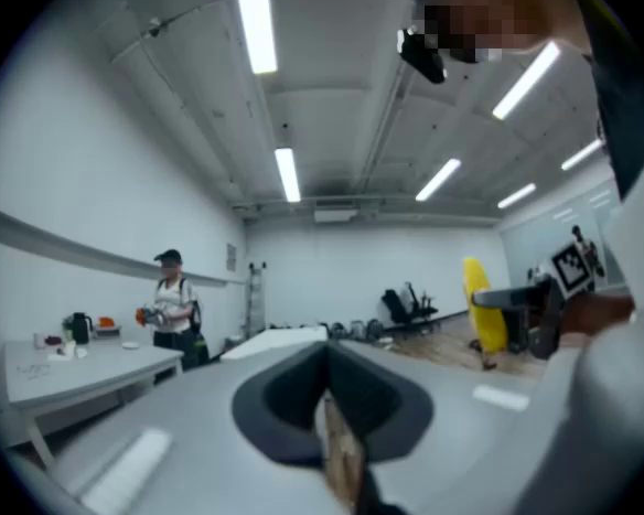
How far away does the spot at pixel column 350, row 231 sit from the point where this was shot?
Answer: About 422.6 centimeters
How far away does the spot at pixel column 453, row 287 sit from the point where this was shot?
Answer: About 396.7 centimeters
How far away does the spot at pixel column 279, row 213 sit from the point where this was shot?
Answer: About 427.6 centimeters
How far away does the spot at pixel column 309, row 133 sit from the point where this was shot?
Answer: About 226.0 centimeters
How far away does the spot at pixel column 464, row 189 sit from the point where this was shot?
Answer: About 382.5 centimeters
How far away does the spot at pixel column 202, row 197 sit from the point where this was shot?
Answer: About 231.6 centimeters
